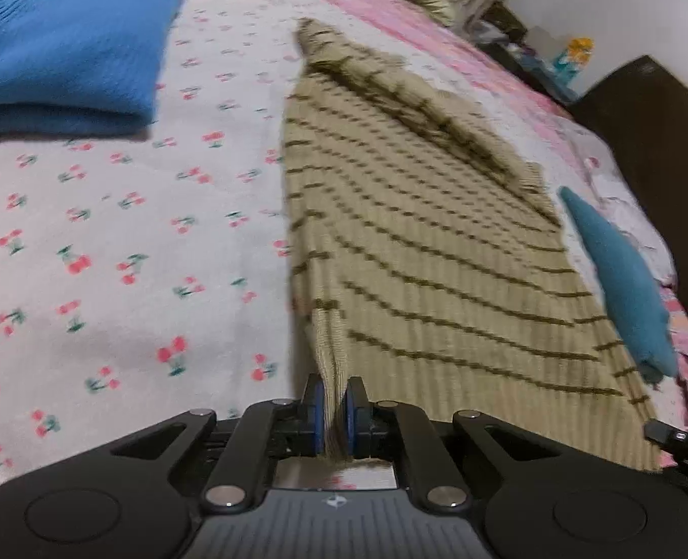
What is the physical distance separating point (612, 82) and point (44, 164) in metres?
1.957

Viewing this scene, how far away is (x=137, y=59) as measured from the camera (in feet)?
0.585

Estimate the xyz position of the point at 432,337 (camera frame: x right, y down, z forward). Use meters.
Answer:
(0.055, 0.035, 0.226)

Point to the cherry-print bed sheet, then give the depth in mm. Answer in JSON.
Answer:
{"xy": [80, 249], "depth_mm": 146}

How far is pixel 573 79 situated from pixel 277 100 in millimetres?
2114

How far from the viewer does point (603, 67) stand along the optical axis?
1404 mm

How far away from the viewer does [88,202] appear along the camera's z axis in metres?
0.161

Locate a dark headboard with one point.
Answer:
(661, 158)

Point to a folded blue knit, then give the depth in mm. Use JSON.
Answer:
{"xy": [59, 52], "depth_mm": 140}

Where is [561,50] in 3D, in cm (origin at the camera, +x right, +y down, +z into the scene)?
(126.0, -134.3, 162.8)

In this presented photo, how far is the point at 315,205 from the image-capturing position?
22.1cm

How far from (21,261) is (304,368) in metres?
0.150

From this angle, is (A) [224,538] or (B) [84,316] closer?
(A) [224,538]

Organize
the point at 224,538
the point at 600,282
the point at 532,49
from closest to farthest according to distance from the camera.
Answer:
the point at 224,538, the point at 600,282, the point at 532,49

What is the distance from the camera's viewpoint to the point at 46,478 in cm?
4.9

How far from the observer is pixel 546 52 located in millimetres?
1736

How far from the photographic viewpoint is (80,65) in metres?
0.150

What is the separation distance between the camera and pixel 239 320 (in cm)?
17.4

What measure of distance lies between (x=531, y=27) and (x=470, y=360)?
8.555ft

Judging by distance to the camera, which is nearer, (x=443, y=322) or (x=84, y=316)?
(x=84, y=316)
